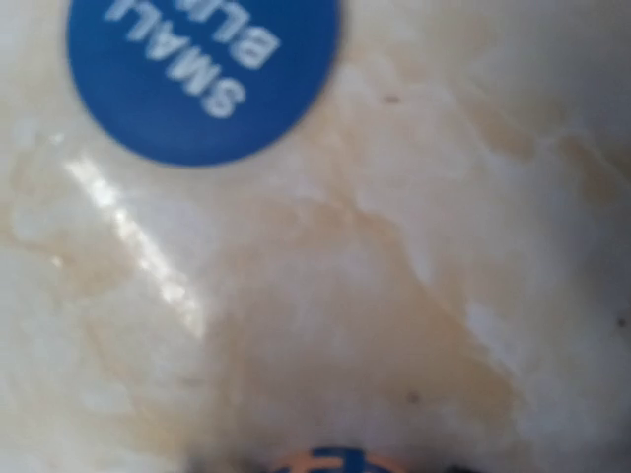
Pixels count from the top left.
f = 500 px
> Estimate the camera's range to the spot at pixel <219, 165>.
86 millimeters
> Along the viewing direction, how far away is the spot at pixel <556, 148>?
82 millimeters
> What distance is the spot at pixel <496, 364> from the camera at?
89 millimeters
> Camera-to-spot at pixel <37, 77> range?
86 millimeters
